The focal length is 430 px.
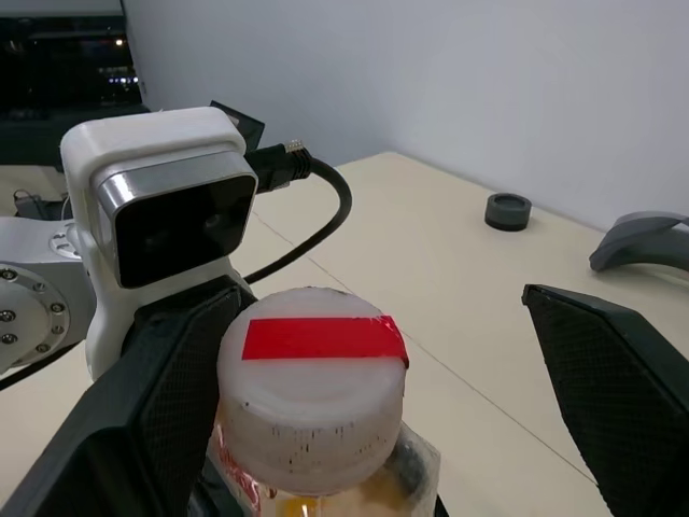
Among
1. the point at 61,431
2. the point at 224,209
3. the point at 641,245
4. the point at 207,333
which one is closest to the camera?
the point at 61,431

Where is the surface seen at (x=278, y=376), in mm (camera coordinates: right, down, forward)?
(-12, 23, 82)

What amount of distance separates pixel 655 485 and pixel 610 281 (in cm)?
47.3

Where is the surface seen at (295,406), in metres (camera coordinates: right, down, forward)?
(-0.008, 0.027, 0.077)

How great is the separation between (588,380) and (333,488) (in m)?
0.05

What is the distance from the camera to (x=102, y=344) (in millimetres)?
139

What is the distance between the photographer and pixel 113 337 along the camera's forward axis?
0.456ft

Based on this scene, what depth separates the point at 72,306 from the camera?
0.584ft

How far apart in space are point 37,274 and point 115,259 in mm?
83

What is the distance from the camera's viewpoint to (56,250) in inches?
6.80

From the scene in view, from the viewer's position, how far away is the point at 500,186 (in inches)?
25.73

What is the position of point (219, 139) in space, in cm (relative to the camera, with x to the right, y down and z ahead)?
(-3.3, -3.2, 11.6)

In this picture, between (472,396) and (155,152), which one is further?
(472,396)

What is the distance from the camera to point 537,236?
54.4 cm

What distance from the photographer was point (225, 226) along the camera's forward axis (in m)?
0.13

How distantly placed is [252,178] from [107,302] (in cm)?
6.2

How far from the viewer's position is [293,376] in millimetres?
83

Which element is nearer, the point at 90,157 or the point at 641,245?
the point at 90,157

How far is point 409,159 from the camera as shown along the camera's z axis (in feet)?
2.51

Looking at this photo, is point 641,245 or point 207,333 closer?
point 207,333

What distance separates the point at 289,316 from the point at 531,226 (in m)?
0.55

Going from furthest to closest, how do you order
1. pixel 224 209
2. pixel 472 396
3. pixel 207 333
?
pixel 472 396 → pixel 224 209 → pixel 207 333
